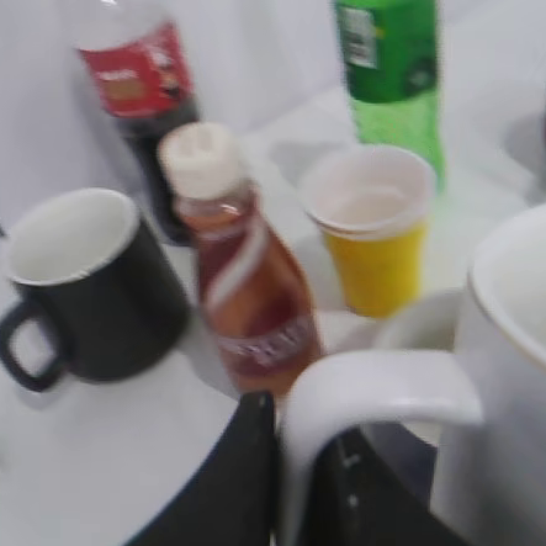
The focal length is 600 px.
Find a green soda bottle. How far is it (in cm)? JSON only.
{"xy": [388, 68], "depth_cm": 34.8}
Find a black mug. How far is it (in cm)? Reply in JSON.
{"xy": [85, 284], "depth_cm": 32.4}
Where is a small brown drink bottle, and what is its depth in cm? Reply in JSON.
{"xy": [247, 271], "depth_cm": 27.6}
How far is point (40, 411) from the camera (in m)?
0.37
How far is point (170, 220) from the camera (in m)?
0.44
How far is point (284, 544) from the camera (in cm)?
9.9
